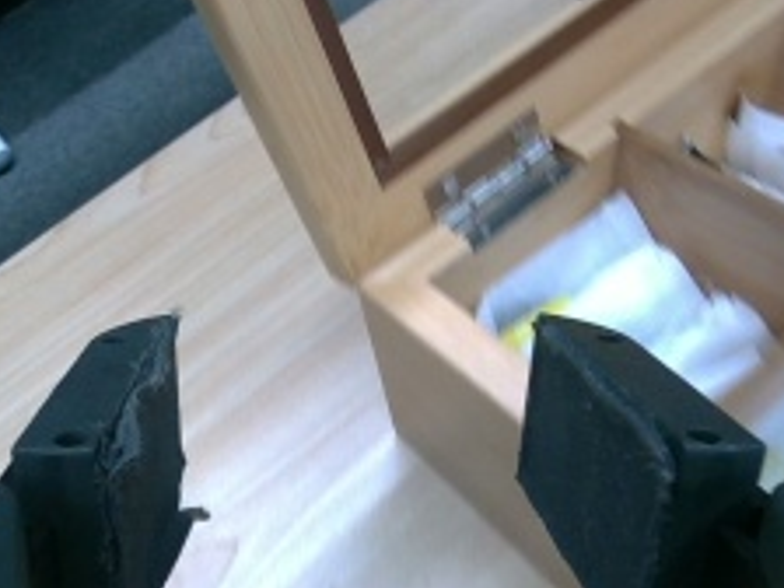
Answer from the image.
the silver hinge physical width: 1.8 centimetres
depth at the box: 20.1 centimetres
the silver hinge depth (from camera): 19.5 centimetres
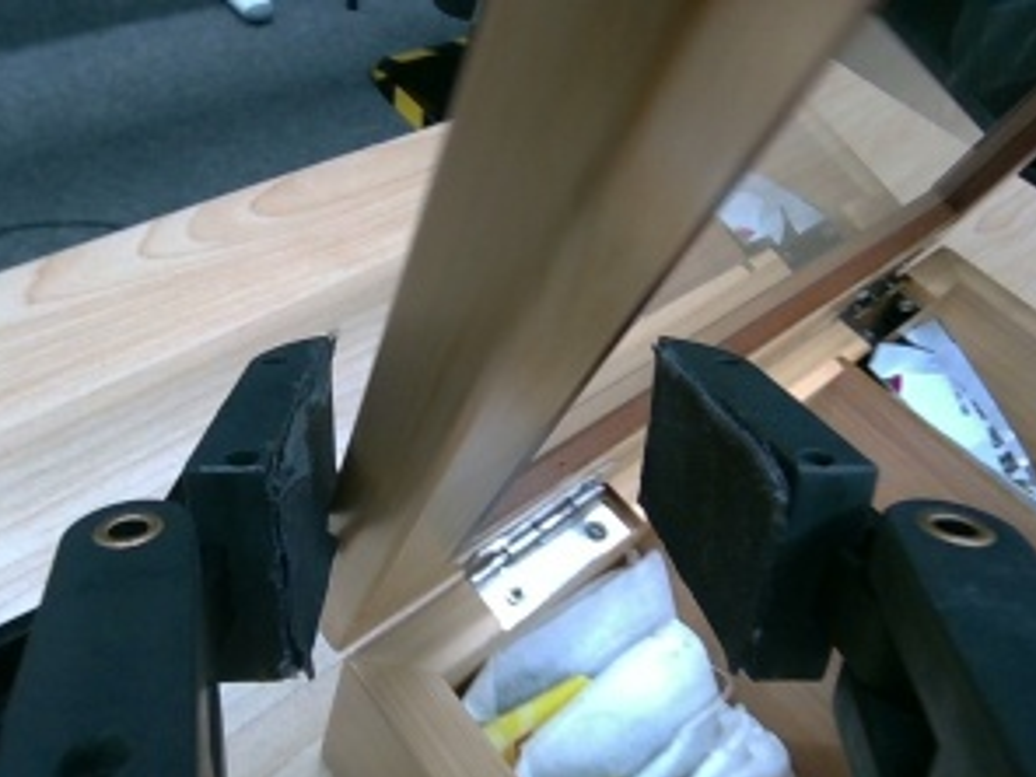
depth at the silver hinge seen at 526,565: 14.7 centimetres
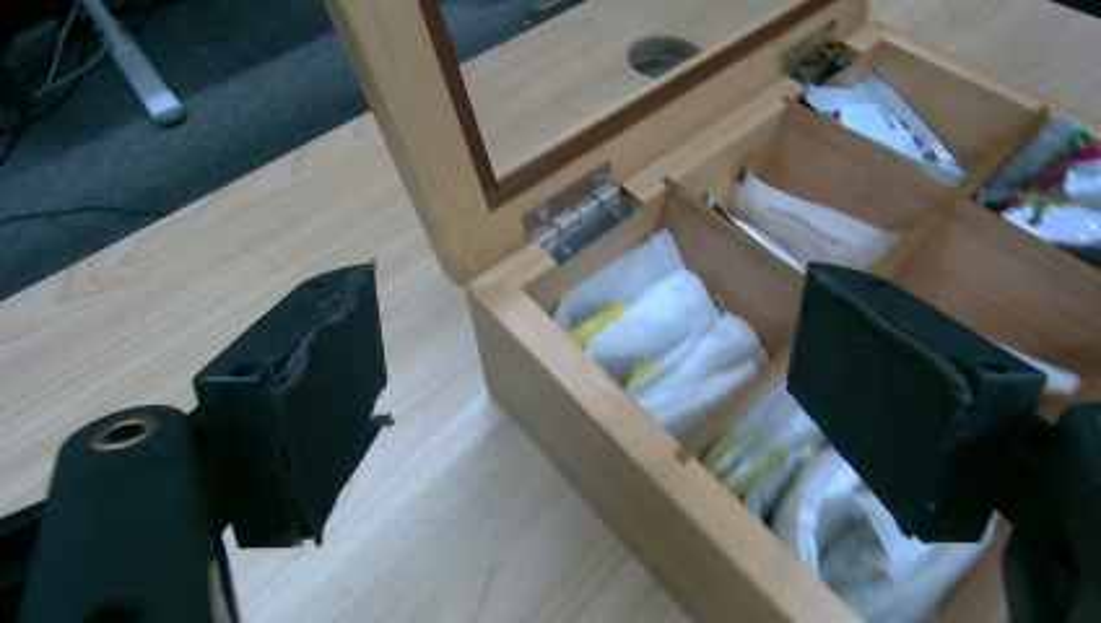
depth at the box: 20.5 centimetres
